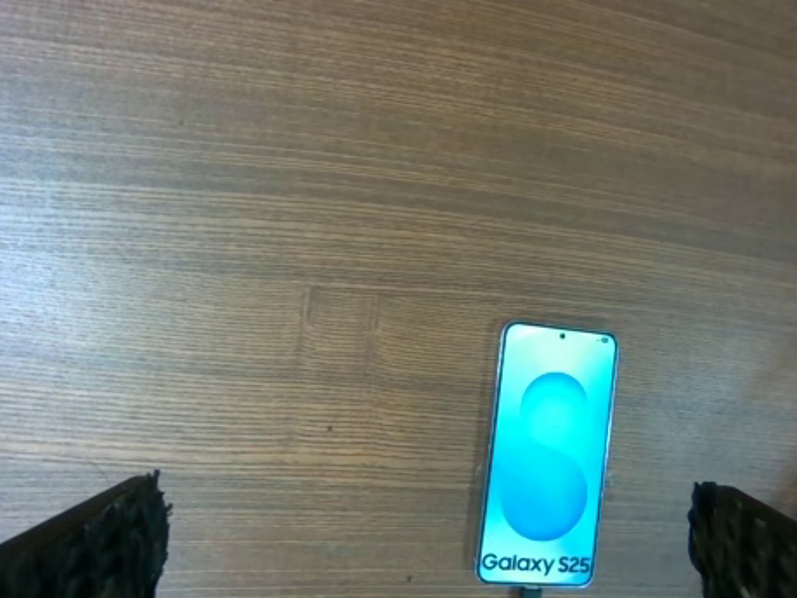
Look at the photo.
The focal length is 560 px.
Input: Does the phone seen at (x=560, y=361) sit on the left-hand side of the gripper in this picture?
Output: no
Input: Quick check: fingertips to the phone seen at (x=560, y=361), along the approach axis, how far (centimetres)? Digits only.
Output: 20.3
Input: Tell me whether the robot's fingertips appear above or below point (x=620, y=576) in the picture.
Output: above
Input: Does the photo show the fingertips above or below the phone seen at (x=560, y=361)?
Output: below
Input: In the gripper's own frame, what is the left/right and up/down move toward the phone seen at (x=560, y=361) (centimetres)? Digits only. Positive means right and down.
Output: 6.9, 9.2
